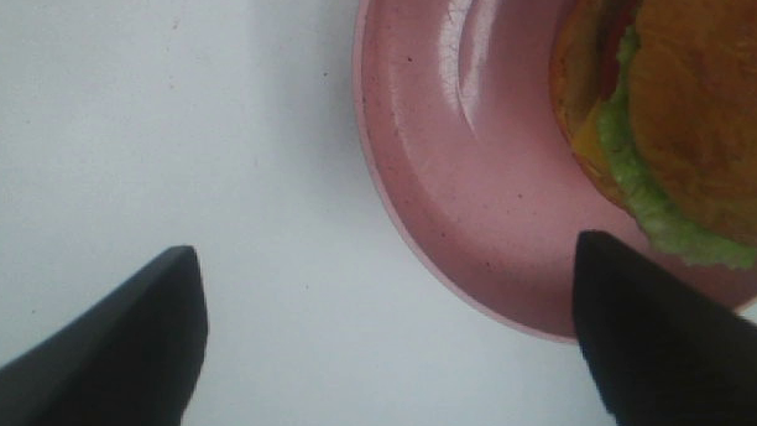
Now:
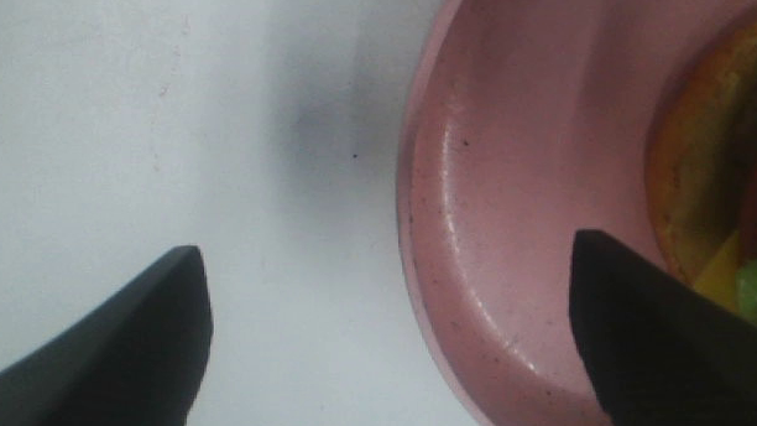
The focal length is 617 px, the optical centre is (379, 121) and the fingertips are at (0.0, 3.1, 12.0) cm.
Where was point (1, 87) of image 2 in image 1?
[52, 23]
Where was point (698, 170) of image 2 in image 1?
[580, 63]
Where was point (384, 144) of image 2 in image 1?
[346, 63]
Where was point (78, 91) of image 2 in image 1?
[110, 25]
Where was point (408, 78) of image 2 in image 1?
[357, 5]
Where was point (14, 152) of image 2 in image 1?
[62, 75]
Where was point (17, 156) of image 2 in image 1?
[65, 78]
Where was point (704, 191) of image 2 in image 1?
[585, 79]
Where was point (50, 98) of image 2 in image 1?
[89, 31]
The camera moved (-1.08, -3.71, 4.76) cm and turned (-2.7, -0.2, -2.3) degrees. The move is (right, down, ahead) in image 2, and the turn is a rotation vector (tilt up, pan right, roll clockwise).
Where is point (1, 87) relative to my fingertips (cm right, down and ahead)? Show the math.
Same point in image 1: (52, 23)
Lens distortion: small
With the camera's turn undone = (52, 23) rotated by (2.7, 0.2, 2.3) degrees = (57, -20)
Shift in y = -20 - 87 = -107 px
Pixels from centre = -20 - 121 = -141 px
Depth = (focal length * move down - pixels from centre * move ahead) / shift = (617 * (-3.71) - (-141) * 4.76) / (-107) = (-2289.07 - (-671.16)) / (-107) = -1617.91 / (-107) = 15.1 cm
Right of the camera: about -9.1 cm
Down from the camera: about -0.8 cm
From the fingertips = (right, down, depth) - fingertips = (-9.1, -0.8, 15.1) - (0.0, 3.1, 12.0) = (-9.1, -3.9, 3.1) cm
Between the fingers? no
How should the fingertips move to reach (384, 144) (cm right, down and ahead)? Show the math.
Same point in image 1: (346, 63)
Lens distortion: small
With the camera's turn undone = (346, 63) rotated by (2.7, 0.2, 2.3) degrees = (351, 32)
Shift in y = 32 - 144 = -112 px
Pixels from centre = 32 - 121 = -89 px
Depth = (focal length * move down - pixels from centre * move ahead) / shift = (617 * (-3.71) - (-89) * 4.76) / (-112) = (-2289.07 - (-423.64)) / (-112) = -1865.43 / (-112) = 16.7 cm
Right of the camera = (x - centre x) * depth / focal length = (384 - 379) * 16.7 / 617 = 0.1 cm
Down from the camera = (y - centre y) * depth / focal length = (144 - 121) * 16.7 / 617 = 0.6 cm
From the fingertips = (right, down, depth) - fingertips = (0.1, 0.6, 16.7) - (0.0, 3.1, 12.0) = (0.1, -2.5, 4.7) cm
Between the fingers? no
